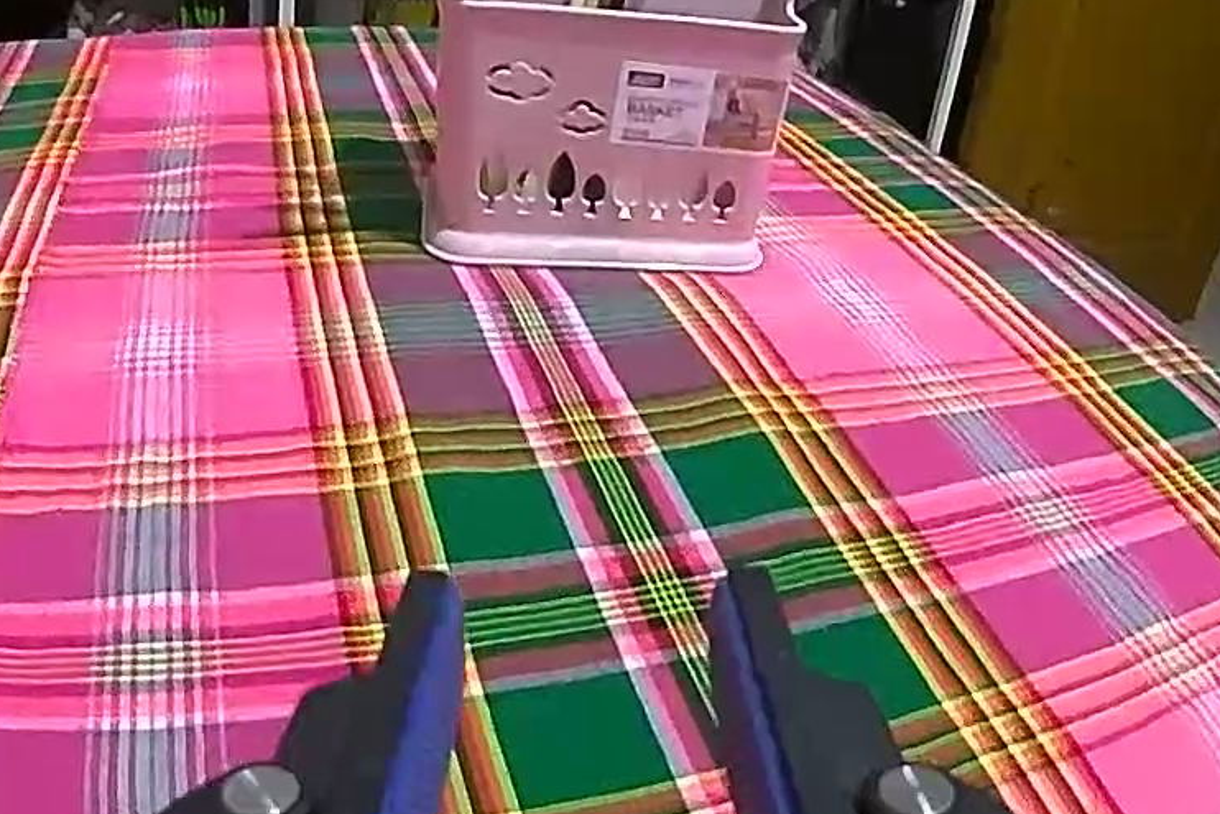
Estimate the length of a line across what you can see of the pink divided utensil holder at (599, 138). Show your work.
Real size: about 13.9 cm
Edges: (437, 75), (785, 100)
Apparent size = sqrt((785 - 437)^2 + (100 - 75)^2) = 349 px
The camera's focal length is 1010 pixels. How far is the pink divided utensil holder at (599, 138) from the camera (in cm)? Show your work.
Distance = focal length * real size / apparent size = 1010 * 13.9 / 349 = 40.2 cm
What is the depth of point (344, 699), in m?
0.093
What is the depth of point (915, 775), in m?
0.077
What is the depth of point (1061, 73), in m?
1.593
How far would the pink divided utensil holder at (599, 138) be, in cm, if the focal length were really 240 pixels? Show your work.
Distance = focal length * real size / apparent size = 240 * 13.9 / 349 = 9.6 cm
